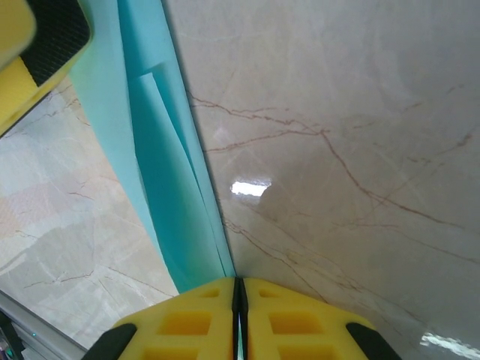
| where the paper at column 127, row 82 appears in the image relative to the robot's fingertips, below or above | above |
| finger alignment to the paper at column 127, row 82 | left 3.3 centimetres, up 6.1 centimetres |
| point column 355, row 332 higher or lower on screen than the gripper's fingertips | lower |
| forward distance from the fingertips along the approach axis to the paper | 2.0 centimetres |
